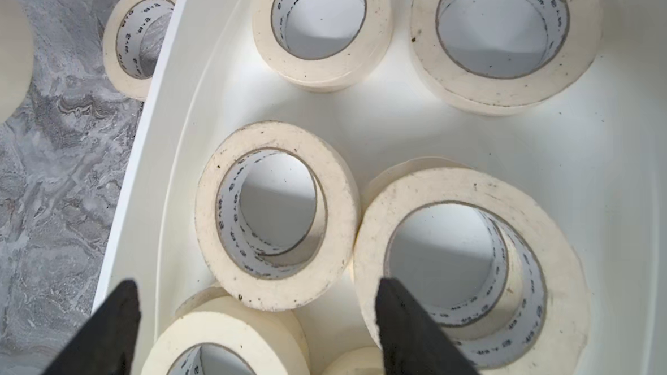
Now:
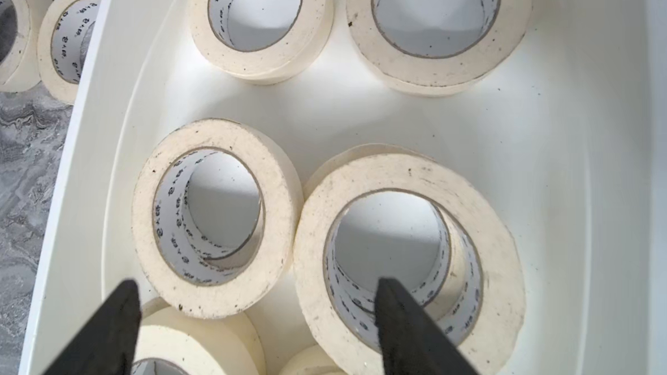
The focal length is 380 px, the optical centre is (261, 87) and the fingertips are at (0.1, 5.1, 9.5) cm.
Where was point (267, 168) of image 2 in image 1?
[331, 172]
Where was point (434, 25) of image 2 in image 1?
[495, 45]
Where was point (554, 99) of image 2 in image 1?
[618, 127]
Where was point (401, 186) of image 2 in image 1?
[465, 200]
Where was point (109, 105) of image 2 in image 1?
[176, 102]
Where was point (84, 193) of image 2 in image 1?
[149, 183]
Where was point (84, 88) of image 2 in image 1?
[156, 85]
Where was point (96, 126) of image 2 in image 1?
[164, 120]
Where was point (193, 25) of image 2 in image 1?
[256, 31]
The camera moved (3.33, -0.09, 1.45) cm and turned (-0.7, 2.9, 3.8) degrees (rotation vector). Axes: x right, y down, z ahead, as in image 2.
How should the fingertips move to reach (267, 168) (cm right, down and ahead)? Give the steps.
Match in image 1: (331, 172)
Lens distortion: small
Corrected for the turn = (331, 172) rotated by (0.7, -2.9, -3.8) degrees = (316, 162)
Shift in x = 316 − 267 = 49 px
Pixels from centre = 316 − 261 = 55 px
Depth = (focal length × move right − pixels from centre × move ahead) / shift = (380 × 3.33 − 55 × 1.45) / 49 = (1265.4 − 79.75) / 49 = 1185.65 / 49 = 24.2 cm
Right of the camera ≈ 0.4 cm
Down from the camera ≈ 4.8 cm
Offset = (right, down, depth) − fingertips = (0.4, 4.8, 24.2) − (0.1, 5.1, 9.5) = (0.3, -0.3, 14.7) cm
Between the fingers? no
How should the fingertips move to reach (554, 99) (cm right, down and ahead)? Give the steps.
Match in image 1: (618, 127)
Lens distortion: small
Corrected for the turn = (618, 127) rotated by (0.7, -2.9, -3.8) degrees = (585, 99)
Shift in x = 585 − 554 = 31 px
Pixels from centre = 585 − 261 = 324 px
Depth = (focal length × move right − pixels from centre × move ahead) / shift = (380 × 3.33 − 324 × 1.45) / 31 = (1265.4 − 469.8) / 31 = 795.6 / 31 = 25.7 cm
Right of the camera = (x − centre x) × depth / focal length = (554 − 261) × 25.7 / 380 = 19.8 cm
Down from the camera = (y − centre y) × depth / focal length = (99 − 87) × 25.7 / 380 = 0.8 cm
Offset = (right, down, depth) − fingertips = (19.8, 0.8, 25.7) − (0.1, 5.1, 9.5) = (19.7, -4.3, 16.2) cm
Between the fingers? no
